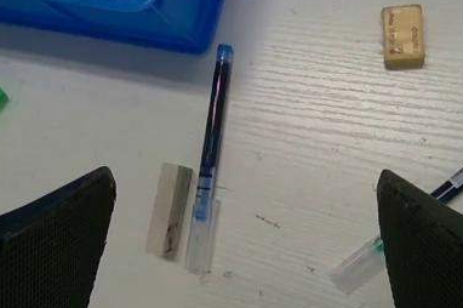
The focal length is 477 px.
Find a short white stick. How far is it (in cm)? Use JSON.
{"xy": [169, 209], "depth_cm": 28.0}
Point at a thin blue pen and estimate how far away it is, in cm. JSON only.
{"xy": [212, 131], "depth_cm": 29.6}
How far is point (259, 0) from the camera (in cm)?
31.0
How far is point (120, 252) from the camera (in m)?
0.304
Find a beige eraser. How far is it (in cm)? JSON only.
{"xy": [402, 35], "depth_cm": 27.0}
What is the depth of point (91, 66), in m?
0.335
